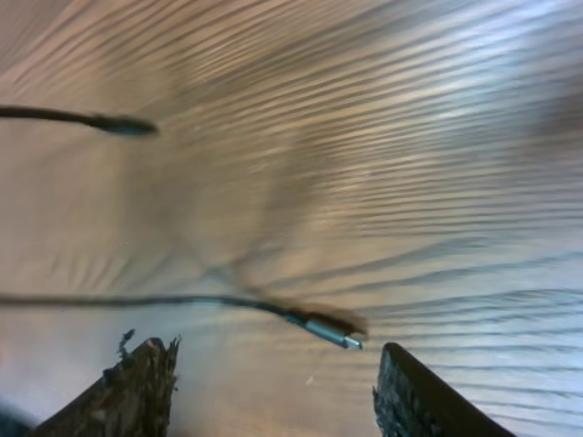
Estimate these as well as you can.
The picture puts the spot at pixel (542, 319) at a depth of 14.6 cm.
The picture puts the spot at pixel (426, 128) at a depth of 14.6 cm.
The picture puts the spot at pixel (290, 228) at a depth of 19.6 cm.
The picture puts the spot at pixel (1, 105) at a depth of 32.3 cm.
The picture puts the spot at pixel (203, 291) at a depth of 25.2 cm.
